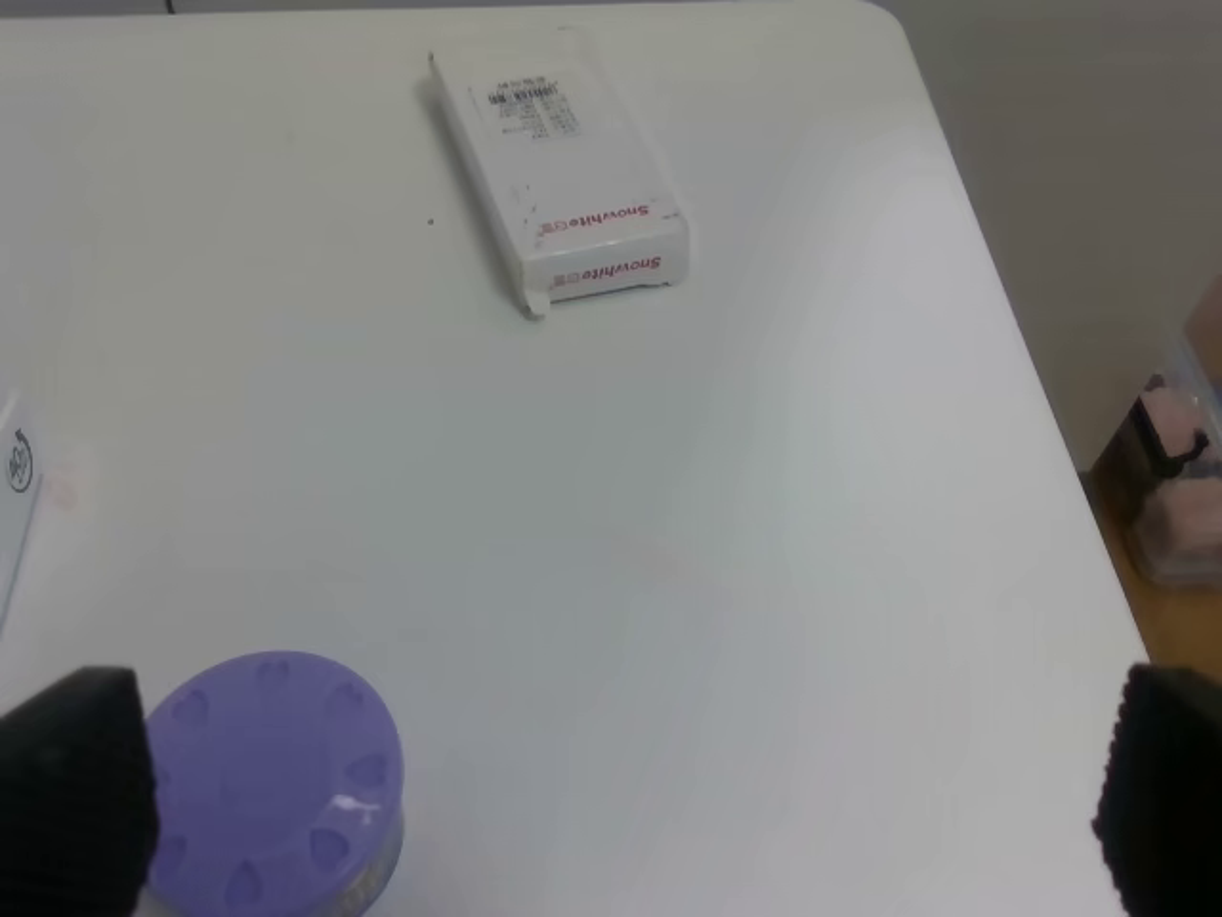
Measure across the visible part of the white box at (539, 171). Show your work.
True size ≈ 8.0 cm
Opposite edges: (480, 196), (639, 131)
Apparent size = √((639 − 480)² + (196 − 131)²) = 172 px
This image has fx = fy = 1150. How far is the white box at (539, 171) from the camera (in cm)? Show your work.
Depth = focal length × true size ÷ apparent size = 1150 × 8.0 ÷ 172 = 53.5 cm
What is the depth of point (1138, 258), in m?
1.009
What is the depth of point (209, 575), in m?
0.413
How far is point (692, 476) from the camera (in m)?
0.446
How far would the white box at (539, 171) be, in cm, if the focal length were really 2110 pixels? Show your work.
Depth = focal length × true size ÷ apparent size = 2110 × 8.0 ÷ 172 = 98.1 cm
